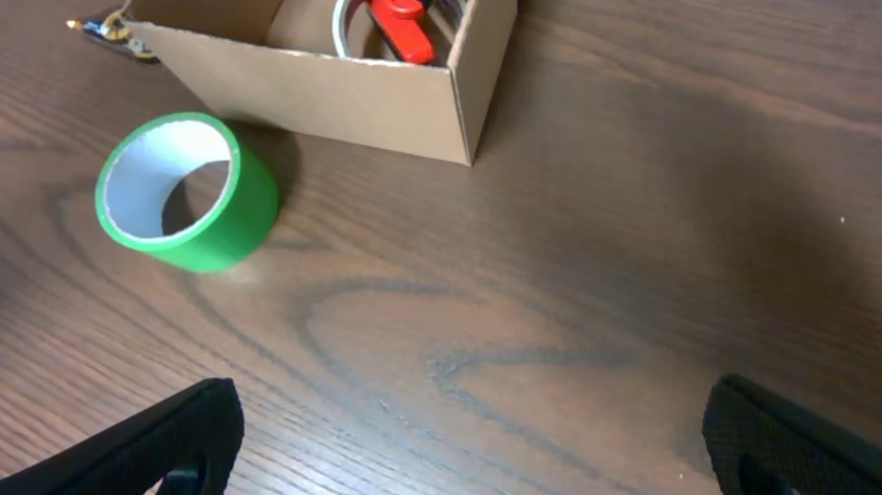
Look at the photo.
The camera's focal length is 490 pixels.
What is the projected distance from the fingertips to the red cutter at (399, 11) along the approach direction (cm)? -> 27.4 centimeters
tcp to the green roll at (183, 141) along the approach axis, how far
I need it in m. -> 0.237 meters
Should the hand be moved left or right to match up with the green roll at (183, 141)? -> Left
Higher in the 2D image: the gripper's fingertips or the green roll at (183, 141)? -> The green roll at (183, 141)
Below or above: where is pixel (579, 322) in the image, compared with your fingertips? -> Above
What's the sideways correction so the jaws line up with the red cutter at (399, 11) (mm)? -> Left: 47 millimeters
